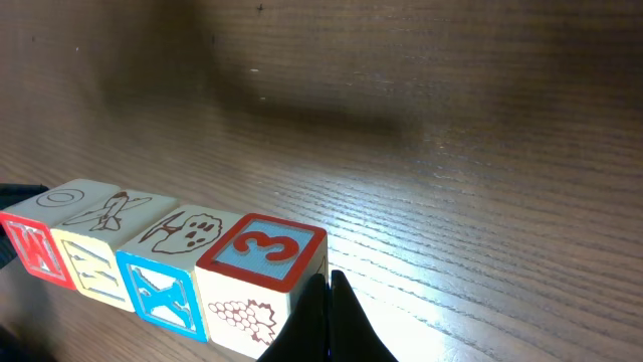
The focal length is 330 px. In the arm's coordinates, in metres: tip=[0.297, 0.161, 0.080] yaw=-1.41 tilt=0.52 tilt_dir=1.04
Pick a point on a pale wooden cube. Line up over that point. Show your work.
Pale wooden cube: at (257, 266)
Going straight down, the gripper lands at: (386, 228)
Offset right in the image ≈ -0.015 m
Offset up in the image ≈ 0.011 m, ignoring height (the point only appears below the landing spot because of the viewpoint)
Image right, in the arm's axes = (cos(yaw), sin(yaw)) = (cos(-1.41), sin(-1.41)) = (0.160, -0.987)
Image up, in the arm's axes = (-sin(yaw), cos(yaw)) = (0.987, 0.160)
Move = offset right × image right + offset up × image up = -0.015 × (0.160, -0.987) + 0.011 × (0.987, 0.160) = (0.008, 0.017) m
Target = tip + move = (0.297, 0.161) + (0.008, 0.017) = (0.305, 0.178) m
Length of the move = √(0.008² + 0.017²) = 0.019 m
Already lined up (within 0.02 m)? 0.019 < 0.02, so yes
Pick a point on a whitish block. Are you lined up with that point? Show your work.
Whitish block: at (157, 257)
Going straight down, the gripper lands at: (386, 228)
Offset right in the image ≈ -0.048 m
Offset up in the image ≈ 0.010 m, ignoring height (the point only appears below the landing spot because of the viewpoint)
Image right, in the arm's axes = (cos(yaw), sin(yaw)) = (cos(-1.41), sin(-1.41)) = (0.160, -0.987)
Image up, in the arm's axes = (-sin(yaw), cos(yaw)) = (0.987, 0.160)
Move = offset right × image right + offset up × image up = -0.048 × (0.160, -0.987) + 0.010 × (0.987, 0.160) = (0.002, 0.049) m
Target = tip + move = (0.297, 0.161) + (0.002, 0.049) = (0.299, 0.210) m
Length of the move = √(0.002² + 0.049²) = 0.049 m
Lined up (within 0.02 m)? 0.049 ≥ 0.02, so no
